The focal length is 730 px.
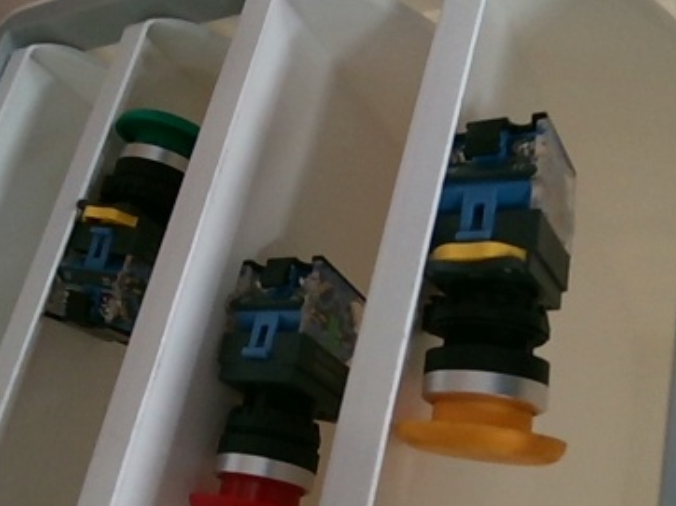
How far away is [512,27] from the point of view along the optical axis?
0.210 meters

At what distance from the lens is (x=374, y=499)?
5.45 inches

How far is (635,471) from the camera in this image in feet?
0.821

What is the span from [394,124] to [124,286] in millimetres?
110

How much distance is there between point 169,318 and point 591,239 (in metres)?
0.143

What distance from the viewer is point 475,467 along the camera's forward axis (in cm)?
21.8

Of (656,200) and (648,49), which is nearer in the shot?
(648,49)

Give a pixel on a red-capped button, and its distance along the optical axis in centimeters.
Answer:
(254, 493), 19.1 centimeters

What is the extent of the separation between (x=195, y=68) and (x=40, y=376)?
0.125 m

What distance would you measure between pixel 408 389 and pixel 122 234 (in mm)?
120

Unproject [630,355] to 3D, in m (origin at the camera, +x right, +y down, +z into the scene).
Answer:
(0.102, 0.036, 0.253)

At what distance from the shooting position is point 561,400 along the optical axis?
0.251 meters

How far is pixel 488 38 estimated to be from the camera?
194mm

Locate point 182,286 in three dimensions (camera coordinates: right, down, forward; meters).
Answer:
(-0.042, 0.009, 0.195)

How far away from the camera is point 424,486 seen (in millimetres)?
198

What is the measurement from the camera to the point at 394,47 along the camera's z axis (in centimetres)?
24.1

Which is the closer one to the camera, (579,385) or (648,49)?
(648,49)

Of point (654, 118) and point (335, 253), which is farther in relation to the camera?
point (335, 253)
